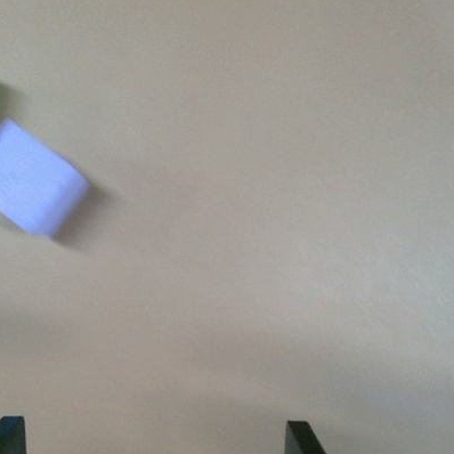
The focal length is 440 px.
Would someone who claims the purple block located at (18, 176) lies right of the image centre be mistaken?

yes

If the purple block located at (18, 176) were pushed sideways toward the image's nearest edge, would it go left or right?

left

